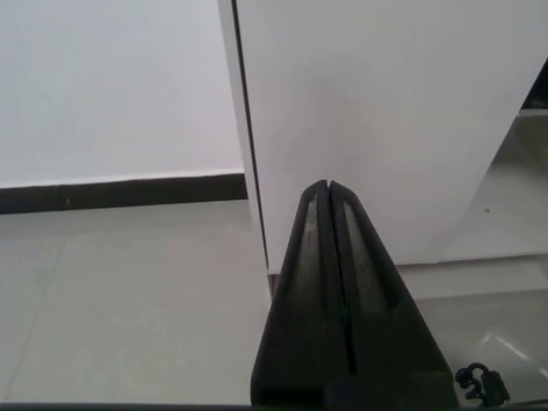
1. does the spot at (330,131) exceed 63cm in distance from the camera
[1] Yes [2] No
2
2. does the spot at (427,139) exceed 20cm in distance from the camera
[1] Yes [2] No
1
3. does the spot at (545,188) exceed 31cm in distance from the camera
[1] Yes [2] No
1
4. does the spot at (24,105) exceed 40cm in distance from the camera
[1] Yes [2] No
1
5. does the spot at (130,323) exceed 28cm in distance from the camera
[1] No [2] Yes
2
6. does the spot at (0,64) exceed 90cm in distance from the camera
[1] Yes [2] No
2
